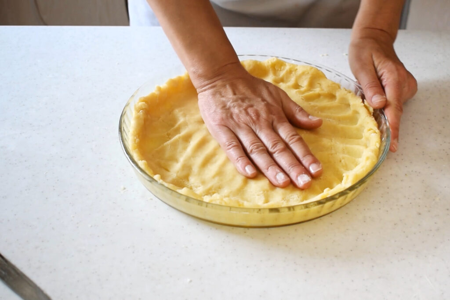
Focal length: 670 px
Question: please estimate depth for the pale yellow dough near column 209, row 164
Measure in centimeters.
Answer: 75

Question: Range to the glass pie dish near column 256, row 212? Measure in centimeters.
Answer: 67

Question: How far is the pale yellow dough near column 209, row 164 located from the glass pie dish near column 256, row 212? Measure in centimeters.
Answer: 11

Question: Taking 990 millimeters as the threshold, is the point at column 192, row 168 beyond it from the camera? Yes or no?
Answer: no

